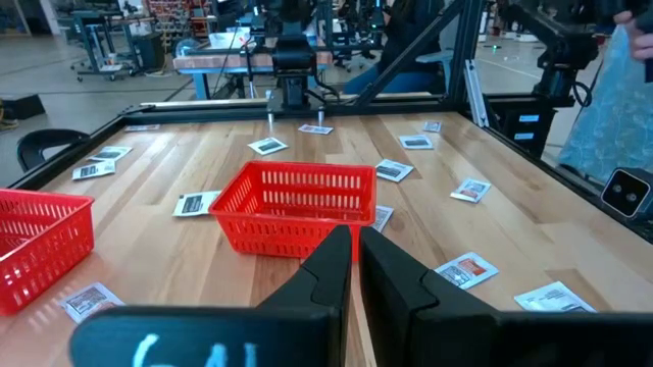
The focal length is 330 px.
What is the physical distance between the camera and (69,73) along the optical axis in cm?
385.3

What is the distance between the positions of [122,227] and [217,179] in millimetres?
141

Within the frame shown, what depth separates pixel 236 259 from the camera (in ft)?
1.090

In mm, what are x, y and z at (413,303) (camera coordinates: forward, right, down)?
(61, 16, 22)

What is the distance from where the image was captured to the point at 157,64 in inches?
145.36

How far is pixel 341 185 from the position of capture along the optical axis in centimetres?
39.6

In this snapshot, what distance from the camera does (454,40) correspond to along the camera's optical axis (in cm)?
72.6

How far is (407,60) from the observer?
67.8 centimetres

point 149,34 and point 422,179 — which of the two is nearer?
point 422,179

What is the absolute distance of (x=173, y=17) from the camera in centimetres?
345.6

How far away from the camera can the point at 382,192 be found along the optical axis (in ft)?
1.460

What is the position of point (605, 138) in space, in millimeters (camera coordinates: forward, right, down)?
(1770, 1498, -261)

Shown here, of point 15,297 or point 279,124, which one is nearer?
point 15,297

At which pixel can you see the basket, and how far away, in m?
[296, 222], 0.302 m

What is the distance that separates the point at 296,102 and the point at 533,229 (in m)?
0.520

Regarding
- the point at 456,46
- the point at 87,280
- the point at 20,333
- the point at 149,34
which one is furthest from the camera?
the point at 149,34

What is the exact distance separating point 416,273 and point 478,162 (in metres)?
0.500

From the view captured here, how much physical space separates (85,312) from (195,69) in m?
1.672
